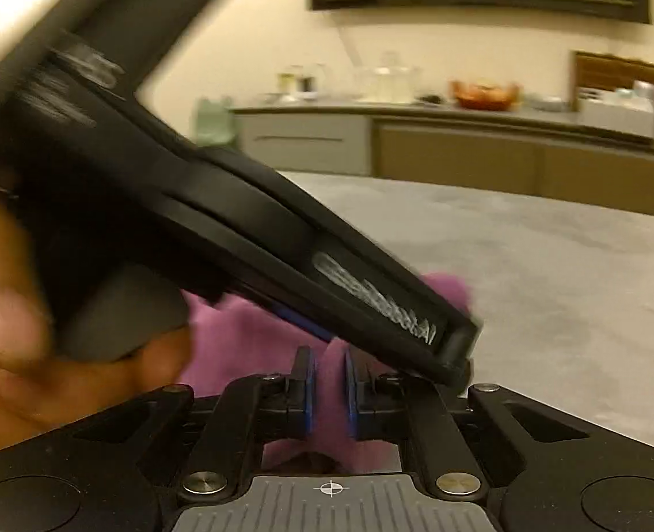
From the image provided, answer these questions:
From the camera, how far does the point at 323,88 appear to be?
5.584 ft

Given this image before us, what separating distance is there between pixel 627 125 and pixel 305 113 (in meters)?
1.075

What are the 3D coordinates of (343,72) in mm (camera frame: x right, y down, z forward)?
(67, -793, 1639)

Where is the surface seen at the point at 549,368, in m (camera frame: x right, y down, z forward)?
(0.149, 0.068, 0.254)

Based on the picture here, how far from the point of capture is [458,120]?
123.1 centimetres

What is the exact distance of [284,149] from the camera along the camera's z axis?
155.6cm

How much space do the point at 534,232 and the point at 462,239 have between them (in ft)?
0.289

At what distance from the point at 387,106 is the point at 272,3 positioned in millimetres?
819

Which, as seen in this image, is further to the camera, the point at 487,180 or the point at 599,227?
the point at 487,180

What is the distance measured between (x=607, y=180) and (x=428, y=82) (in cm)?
78.1

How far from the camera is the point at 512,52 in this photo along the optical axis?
133.1cm

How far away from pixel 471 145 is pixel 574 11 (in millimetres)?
662

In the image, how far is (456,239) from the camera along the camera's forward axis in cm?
42.7

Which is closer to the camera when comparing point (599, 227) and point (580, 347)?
point (580, 347)

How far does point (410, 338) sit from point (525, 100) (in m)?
1.521

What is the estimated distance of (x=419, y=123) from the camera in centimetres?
129.6

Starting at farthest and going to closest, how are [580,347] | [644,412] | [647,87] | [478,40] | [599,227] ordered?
[478,40], [647,87], [599,227], [580,347], [644,412]

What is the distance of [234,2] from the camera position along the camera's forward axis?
5.503 feet

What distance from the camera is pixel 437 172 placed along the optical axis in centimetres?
130.8

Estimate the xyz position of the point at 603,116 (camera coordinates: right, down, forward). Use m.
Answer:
(0.816, -0.446, 1.020)

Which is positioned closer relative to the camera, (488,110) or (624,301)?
(624,301)

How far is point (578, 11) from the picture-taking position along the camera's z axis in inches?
43.00

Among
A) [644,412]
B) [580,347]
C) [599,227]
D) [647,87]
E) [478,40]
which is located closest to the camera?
[644,412]
